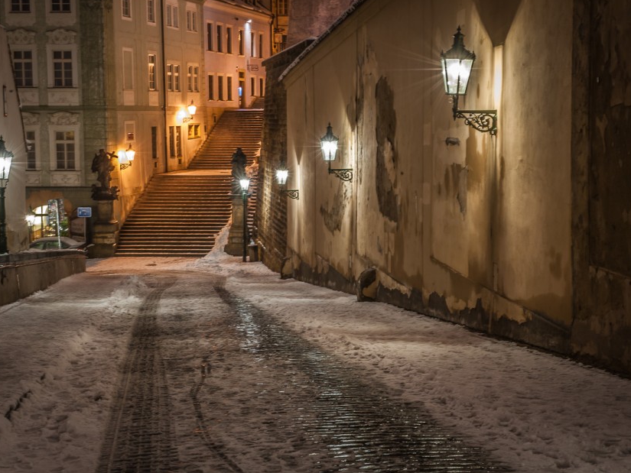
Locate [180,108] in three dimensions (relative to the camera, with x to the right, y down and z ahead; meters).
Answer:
(-7.48, -7.14, 51.48)

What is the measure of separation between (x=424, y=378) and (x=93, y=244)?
34879mm

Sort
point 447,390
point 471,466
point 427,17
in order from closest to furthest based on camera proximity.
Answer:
point 471,466 < point 447,390 < point 427,17

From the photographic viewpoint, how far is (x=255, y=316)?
532 inches

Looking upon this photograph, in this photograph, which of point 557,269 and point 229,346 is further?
point 229,346

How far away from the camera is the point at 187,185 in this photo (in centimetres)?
4632

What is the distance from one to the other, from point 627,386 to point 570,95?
269 centimetres

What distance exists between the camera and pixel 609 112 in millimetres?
7409

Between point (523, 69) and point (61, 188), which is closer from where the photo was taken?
point (523, 69)

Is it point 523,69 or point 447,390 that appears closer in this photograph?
point 447,390

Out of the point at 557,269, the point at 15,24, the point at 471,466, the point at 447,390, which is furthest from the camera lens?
the point at 15,24

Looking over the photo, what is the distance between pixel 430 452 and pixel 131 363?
14.2 ft

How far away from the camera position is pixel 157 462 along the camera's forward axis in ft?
19.2

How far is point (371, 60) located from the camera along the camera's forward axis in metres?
16.3

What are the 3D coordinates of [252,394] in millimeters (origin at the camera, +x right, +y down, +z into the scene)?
(-513, 1295, 7589)

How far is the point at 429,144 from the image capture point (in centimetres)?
1292

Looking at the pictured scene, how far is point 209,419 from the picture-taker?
683 centimetres

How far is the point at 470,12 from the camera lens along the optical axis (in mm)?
10924

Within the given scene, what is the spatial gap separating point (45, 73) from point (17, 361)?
37675mm

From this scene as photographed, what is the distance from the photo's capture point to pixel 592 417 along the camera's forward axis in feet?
20.0

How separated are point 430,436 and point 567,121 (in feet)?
11.3

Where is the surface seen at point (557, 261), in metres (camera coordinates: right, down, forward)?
(2.21, 0.23, 8.49)

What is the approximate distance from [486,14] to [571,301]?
148 inches
